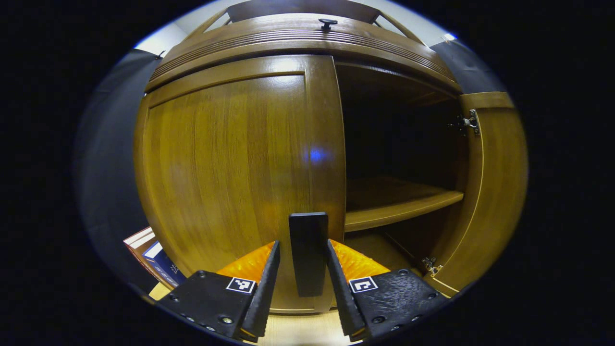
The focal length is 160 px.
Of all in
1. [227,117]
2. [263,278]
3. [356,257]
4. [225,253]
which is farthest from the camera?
[225,253]

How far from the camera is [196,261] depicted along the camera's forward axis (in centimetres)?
14.5

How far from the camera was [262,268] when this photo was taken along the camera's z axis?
0.087 m

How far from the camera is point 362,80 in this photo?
6.91 inches

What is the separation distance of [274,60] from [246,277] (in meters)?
0.210

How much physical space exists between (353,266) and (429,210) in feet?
0.537

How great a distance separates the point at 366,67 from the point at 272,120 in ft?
0.454

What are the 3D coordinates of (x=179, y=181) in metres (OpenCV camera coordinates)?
(-0.136, 0.009, 0.123)

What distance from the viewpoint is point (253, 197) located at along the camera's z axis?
0.139 meters

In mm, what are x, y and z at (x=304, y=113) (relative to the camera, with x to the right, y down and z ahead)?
(-2, -63, 130)

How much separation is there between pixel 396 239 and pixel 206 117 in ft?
1.979

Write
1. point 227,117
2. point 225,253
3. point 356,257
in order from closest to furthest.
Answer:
point 356,257 < point 227,117 < point 225,253

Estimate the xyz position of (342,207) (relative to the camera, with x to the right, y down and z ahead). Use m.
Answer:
(0.035, 0.038, 0.146)

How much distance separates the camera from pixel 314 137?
0.135 metres

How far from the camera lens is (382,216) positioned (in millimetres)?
162

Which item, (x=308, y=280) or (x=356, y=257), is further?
(x=308, y=280)

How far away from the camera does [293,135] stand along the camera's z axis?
13.3 centimetres

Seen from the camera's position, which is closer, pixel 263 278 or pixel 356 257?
pixel 263 278

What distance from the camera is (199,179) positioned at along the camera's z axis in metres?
0.127

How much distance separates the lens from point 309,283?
0.136 meters

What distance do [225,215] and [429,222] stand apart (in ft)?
1.376

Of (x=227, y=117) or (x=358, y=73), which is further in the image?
(x=358, y=73)

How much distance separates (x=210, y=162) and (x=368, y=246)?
0.532 meters
